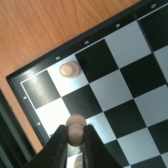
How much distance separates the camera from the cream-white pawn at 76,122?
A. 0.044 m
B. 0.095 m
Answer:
B. 0.095 m
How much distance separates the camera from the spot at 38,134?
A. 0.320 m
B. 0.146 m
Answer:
B. 0.146 m
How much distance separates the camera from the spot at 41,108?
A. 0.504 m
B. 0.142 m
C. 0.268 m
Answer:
B. 0.142 m
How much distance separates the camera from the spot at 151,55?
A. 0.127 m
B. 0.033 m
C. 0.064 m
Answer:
A. 0.127 m
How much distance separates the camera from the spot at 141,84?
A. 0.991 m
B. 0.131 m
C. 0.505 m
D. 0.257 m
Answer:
B. 0.131 m
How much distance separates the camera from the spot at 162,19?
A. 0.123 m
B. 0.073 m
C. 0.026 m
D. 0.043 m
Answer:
A. 0.123 m
